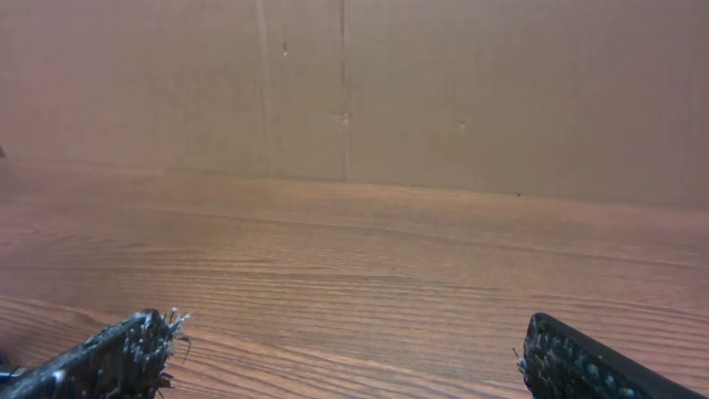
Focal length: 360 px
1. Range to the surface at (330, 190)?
About 62.3 centimetres.
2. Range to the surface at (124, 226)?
About 52.5 centimetres.
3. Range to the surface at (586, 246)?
About 45.0 centimetres.
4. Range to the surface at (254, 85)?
About 62.6 centimetres.
